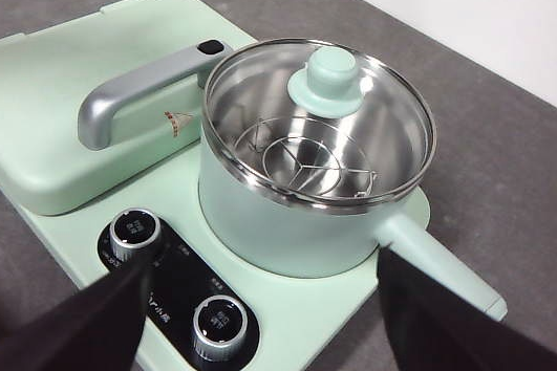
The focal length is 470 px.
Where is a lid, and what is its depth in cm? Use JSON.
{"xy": [287, 147], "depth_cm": 38.3}
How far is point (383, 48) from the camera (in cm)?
65.6
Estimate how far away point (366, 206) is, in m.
0.279
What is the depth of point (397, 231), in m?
0.296
